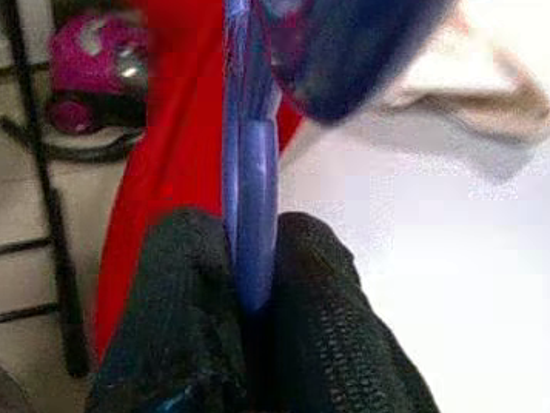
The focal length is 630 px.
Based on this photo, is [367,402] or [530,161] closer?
[367,402]

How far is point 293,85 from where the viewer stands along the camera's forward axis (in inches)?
2.61

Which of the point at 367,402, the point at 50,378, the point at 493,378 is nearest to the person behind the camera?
the point at 367,402

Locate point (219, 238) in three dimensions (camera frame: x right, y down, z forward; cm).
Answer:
(-0.7, 0.4, 7.8)

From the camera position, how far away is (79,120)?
117.1 cm

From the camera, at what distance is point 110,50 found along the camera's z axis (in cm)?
111.4

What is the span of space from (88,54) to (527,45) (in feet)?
3.024

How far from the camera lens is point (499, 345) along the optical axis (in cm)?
28.5

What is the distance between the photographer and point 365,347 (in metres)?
0.065

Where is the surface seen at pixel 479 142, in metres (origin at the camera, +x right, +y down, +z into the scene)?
(0.113, -0.036, 0.365)

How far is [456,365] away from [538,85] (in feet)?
0.508

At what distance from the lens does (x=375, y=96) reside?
0.224 ft

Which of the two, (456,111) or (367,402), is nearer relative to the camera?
(367,402)

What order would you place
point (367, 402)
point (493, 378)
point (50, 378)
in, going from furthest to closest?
point (50, 378) > point (493, 378) > point (367, 402)

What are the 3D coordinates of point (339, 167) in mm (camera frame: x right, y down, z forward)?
(33, -21, 337)

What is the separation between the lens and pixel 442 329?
0.286 m

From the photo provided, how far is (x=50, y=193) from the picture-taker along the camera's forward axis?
83.4 centimetres

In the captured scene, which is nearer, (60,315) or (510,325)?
(510,325)

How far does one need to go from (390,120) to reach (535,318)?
0.131 m

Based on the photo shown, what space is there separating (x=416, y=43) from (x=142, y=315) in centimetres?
4.1

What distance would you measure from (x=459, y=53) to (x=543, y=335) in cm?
15.0

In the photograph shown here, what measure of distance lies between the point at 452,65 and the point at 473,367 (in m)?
0.159

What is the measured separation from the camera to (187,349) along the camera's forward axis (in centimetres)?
6.0
